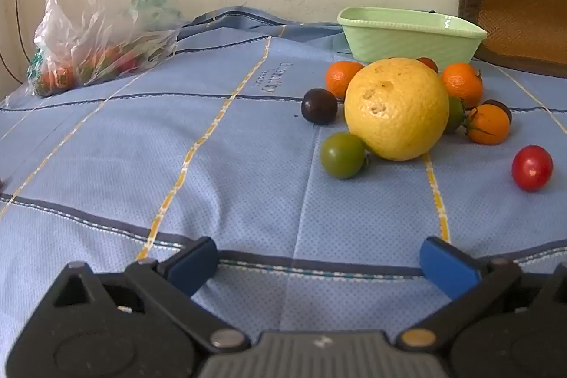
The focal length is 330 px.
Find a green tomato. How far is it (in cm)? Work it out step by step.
Position in the image: (343, 156)
Edges: (319, 156), (366, 156)
Apparent size = 366 - 319 = 47 px
Physical size: about 2.8 cm
Distance = focal length * physical size / apparent size = 330 * 2.8 / 47 = 19.7 cm
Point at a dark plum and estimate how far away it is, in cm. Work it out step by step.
Position in the image: (318, 106)
Edges: (300, 106), (337, 108)
Apparent size = sqrt((337 - 300)^2 + (108 - 106)^2) = 37 px
Physical size: about 2.8 cm
Distance = focal length * physical size / apparent size = 330 * 2.8 / 37 = 25.0 cm
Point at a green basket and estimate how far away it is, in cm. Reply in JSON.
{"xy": [410, 38], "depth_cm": 31.7}
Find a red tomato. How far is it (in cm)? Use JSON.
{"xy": [532, 167], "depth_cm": 17.1}
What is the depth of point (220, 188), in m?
0.188
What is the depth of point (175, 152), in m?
0.217
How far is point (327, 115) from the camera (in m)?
0.240
